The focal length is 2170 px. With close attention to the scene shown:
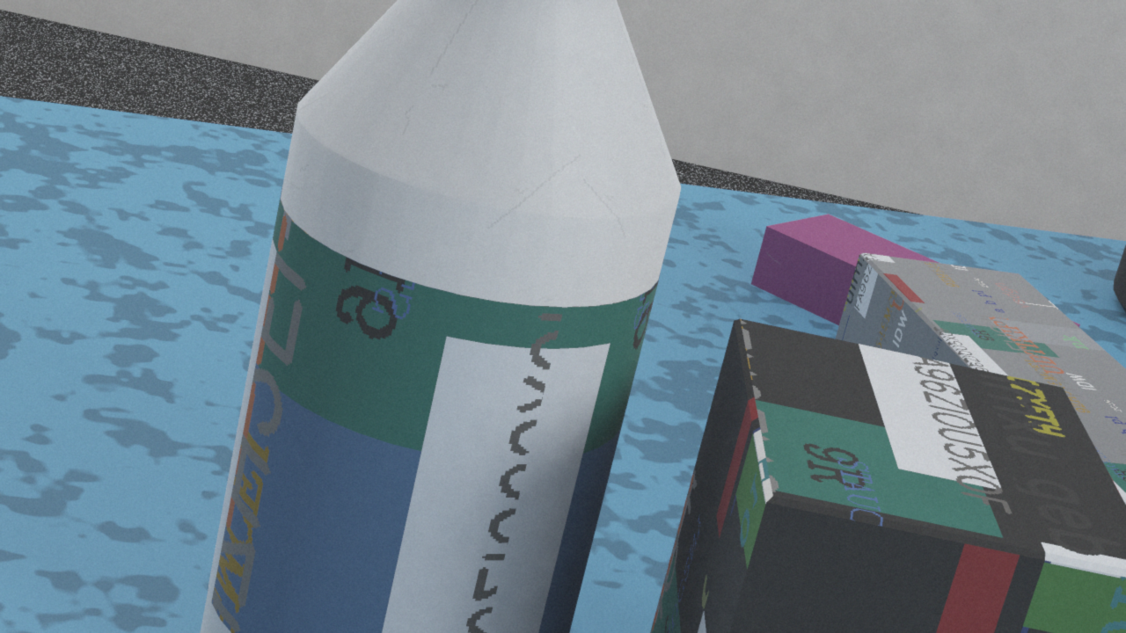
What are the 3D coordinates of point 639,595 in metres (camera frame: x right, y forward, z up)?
(0.015, 0.421, -0.054)

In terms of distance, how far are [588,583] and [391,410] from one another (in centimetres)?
11.3

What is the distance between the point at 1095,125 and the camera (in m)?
3.333

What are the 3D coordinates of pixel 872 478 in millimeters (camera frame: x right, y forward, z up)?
(43, 305, -23)

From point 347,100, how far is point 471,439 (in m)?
0.053

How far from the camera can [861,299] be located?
537 mm

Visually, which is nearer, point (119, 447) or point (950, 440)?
point (950, 440)

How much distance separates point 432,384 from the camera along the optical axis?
12.47 inches

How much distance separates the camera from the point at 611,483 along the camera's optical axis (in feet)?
1.531

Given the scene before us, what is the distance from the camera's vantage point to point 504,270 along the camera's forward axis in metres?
0.311

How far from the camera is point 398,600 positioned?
0.329m

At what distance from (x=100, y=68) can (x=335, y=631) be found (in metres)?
2.914

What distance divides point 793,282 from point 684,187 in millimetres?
93

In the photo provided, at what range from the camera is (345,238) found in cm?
31.6

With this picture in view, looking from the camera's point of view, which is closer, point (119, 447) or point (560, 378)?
point (560, 378)

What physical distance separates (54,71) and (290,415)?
2859 mm

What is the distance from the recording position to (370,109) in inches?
12.39

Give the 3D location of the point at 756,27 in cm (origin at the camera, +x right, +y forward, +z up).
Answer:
(29.5, 329.4, 43.9)

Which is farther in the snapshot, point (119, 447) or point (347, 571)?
point (119, 447)

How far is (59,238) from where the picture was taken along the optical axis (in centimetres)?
52.8

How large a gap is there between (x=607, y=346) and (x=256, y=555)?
0.212 ft
